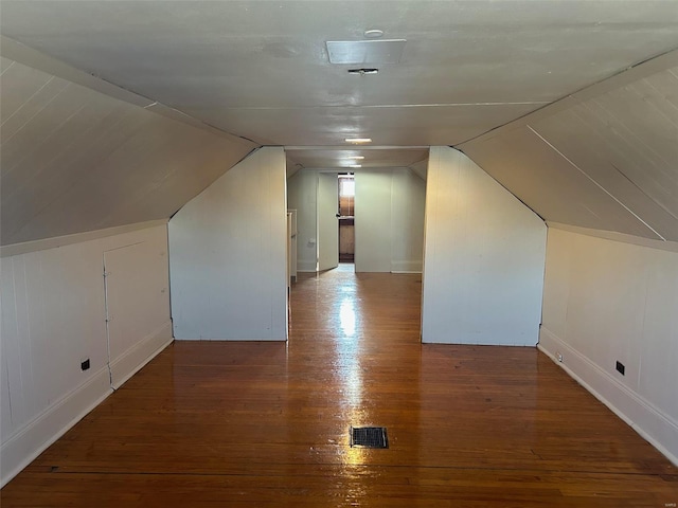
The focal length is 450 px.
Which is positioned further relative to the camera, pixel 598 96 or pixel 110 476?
pixel 110 476

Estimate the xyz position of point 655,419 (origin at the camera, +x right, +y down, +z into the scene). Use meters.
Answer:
(1.99, 1.04, 2.84)

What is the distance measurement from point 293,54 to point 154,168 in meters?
1.89

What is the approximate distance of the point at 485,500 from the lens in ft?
7.61

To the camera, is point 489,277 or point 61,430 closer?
point 61,430

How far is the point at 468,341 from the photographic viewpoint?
4.74m

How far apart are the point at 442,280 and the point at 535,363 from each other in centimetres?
116

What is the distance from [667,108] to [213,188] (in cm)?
383

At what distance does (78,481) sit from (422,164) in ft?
19.3

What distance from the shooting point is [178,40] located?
1.48 metres

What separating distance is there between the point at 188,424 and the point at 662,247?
329 cm

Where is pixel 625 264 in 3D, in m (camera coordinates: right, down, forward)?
(2.05, 0.07, 3.23)

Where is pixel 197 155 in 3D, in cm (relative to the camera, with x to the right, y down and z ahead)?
(-111, -78, 355)

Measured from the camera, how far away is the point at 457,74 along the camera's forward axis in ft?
6.28

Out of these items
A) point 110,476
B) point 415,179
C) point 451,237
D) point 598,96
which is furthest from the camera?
point 415,179

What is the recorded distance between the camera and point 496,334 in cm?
471

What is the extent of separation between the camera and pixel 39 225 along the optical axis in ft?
8.41

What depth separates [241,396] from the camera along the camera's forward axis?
3482 millimetres

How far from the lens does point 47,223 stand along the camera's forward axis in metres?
2.61

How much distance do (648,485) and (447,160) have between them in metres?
3.06

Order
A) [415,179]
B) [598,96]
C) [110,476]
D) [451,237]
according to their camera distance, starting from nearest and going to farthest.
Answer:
[598,96]
[110,476]
[451,237]
[415,179]

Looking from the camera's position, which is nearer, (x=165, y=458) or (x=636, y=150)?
(x=636, y=150)

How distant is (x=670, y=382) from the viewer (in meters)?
2.74
